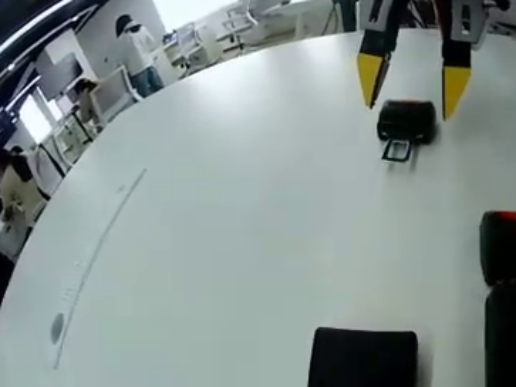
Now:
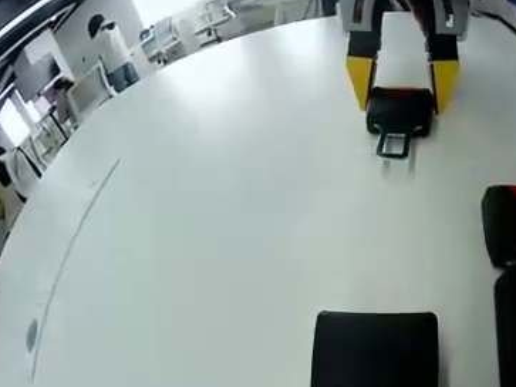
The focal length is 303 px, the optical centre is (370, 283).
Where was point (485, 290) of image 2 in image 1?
[477, 305]
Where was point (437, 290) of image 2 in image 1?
[429, 304]
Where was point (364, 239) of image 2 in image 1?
[368, 254]
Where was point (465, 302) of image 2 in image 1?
[456, 314]
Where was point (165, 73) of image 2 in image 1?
[189, 81]
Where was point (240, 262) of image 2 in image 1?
[256, 270]
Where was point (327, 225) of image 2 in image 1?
[335, 239]
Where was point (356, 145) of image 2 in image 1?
[365, 157]
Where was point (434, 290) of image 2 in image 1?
[426, 304]
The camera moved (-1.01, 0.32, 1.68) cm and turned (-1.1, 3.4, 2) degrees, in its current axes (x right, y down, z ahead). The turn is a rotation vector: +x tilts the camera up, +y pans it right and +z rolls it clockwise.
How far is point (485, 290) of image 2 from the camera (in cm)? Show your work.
In image 1: (477, 305)
Lens distortion: too large to triangulate
Estimated depth: about 15.4 cm
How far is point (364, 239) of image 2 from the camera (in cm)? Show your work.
In image 1: (368, 254)
Lens distortion: small
Without the rotation = (368, 254) rotated by (1.1, -3.4, -2) degrees = (349, 248)
Parallax in x = 349 - 364 = -15 px
Pixels from centre = 349 - 370 = -21 px
Depth = (focal length * move right - pixels from centre * move ahead) / parallax = (303 * (-1.01) - (-21) * 1.68) / (-15) = (-306.03 - (-35.28)) / (-15) = -270.75 / (-15) = 18.1 cm
